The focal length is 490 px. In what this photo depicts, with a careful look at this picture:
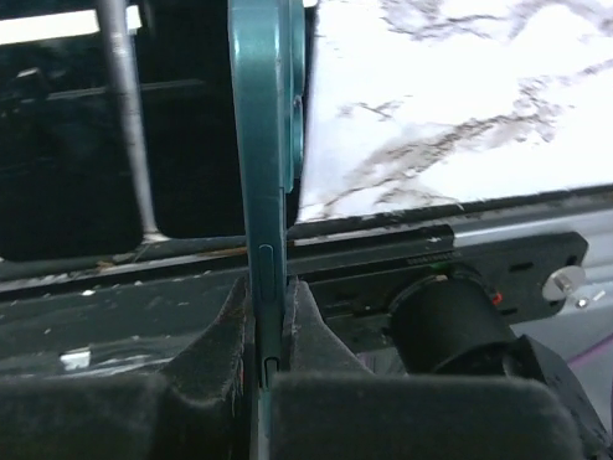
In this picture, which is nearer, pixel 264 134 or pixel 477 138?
pixel 264 134

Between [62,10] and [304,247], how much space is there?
15.3cm

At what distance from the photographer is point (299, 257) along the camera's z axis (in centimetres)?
27.2

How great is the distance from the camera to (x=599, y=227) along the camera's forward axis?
311 millimetres

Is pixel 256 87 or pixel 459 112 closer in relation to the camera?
pixel 256 87

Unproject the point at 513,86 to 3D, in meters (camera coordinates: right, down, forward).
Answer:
(0.099, -0.069, 0.233)

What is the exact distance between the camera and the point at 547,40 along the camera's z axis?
0.222 m

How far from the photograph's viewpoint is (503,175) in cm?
26.5

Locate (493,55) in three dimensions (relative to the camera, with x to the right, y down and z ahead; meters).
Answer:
(0.085, -0.079, 0.221)

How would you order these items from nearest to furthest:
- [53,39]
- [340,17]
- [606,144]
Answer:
[53,39], [340,17], [606,144]

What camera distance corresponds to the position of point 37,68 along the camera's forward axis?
0.176 metres

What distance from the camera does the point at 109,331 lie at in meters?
0.277

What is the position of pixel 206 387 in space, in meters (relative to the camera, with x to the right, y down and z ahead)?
(-0.015, 0.024, 0.073)

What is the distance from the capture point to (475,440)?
0.104 feet

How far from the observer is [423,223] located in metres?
0.281

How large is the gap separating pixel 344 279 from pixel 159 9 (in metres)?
0.171

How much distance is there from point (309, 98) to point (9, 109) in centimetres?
12.1

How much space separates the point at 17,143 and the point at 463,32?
0.630ft

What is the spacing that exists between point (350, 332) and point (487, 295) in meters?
0.085

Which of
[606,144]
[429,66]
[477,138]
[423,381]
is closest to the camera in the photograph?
[423,381]

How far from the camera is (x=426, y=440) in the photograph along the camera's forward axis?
0.032 meters

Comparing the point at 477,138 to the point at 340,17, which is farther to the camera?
the point at 477,138

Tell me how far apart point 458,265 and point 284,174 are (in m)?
0.225
